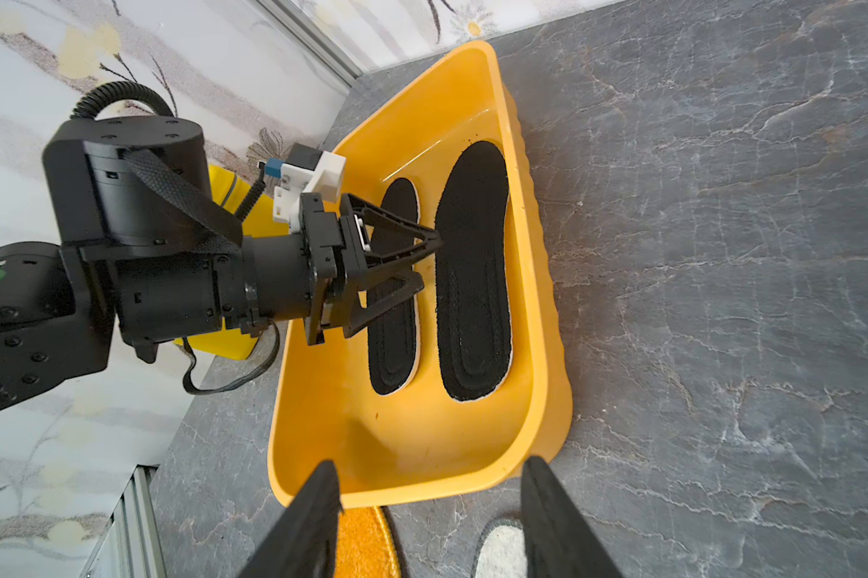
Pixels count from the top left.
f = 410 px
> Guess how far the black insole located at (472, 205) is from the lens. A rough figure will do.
37 cm
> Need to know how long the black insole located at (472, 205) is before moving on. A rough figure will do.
22 cm
